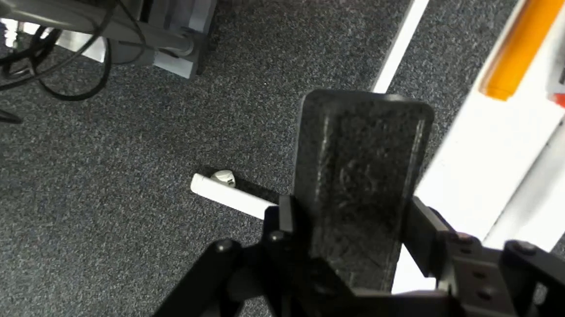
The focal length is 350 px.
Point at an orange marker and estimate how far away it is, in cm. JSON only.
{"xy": [541, 16], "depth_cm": 20.6}
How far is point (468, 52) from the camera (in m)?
0.87
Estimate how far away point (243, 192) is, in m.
0.97
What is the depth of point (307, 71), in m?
0.91
